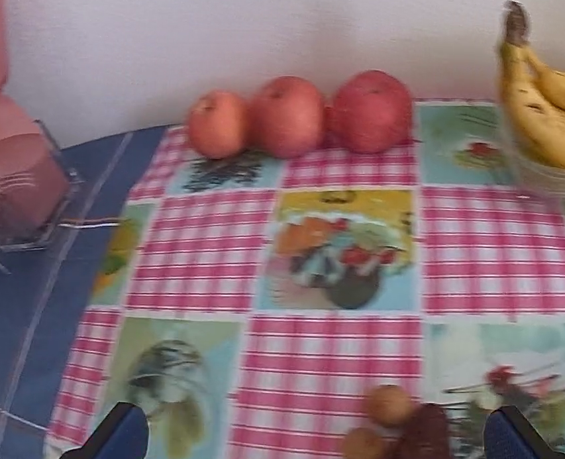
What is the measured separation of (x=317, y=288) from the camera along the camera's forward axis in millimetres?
288

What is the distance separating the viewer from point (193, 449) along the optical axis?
23.9 centimetres

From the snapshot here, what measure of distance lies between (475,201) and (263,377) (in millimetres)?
212

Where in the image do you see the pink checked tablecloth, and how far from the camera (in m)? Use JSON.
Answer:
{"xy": [339, 245], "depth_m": 0.305}

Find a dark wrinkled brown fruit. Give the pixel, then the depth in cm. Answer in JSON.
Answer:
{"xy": [420, 448], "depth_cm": 18.1}

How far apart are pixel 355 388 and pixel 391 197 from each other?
159 mm

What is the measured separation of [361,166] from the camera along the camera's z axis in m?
0.360

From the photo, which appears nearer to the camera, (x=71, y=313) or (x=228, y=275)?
(x=228, y=275)

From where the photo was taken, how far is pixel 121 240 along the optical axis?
37.9cm

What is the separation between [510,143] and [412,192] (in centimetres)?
9.2

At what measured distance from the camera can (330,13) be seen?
0.358 metres

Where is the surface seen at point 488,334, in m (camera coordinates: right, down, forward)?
(0.133, 0.065, 0.232)

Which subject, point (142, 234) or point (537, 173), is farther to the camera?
point (142, 234)

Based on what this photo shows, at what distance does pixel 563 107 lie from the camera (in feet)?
0.833

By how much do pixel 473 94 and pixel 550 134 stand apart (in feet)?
0.544

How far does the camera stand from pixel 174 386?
0.271 metres

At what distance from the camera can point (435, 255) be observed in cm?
27.7

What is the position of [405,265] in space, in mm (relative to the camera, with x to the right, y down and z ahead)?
(87, 25, 280)
